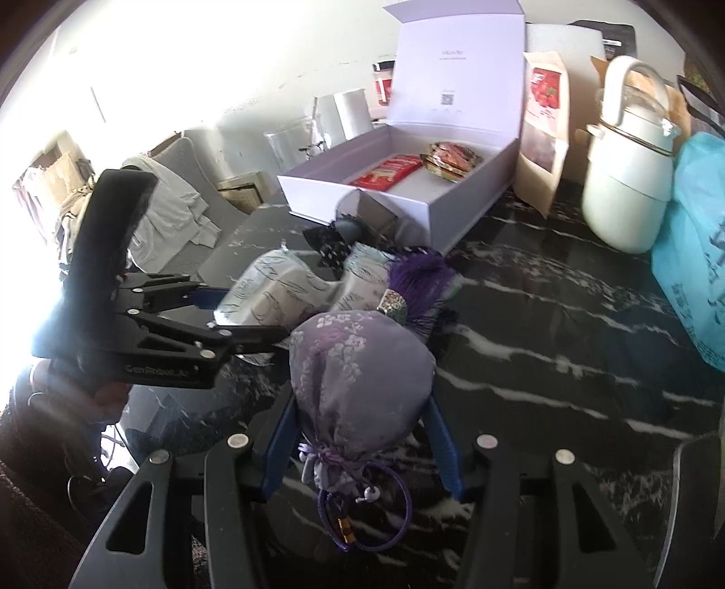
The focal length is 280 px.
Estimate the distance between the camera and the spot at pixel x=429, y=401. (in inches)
3.9
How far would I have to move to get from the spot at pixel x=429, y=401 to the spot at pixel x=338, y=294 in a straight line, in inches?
4.0
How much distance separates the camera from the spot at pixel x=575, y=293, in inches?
6.9
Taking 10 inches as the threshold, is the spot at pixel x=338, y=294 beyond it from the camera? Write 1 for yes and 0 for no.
0
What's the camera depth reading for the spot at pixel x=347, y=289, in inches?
6.8
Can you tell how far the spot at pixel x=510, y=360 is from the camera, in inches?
6.3
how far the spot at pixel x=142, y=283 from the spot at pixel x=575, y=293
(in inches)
13.2
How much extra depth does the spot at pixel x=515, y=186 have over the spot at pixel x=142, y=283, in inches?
4.2
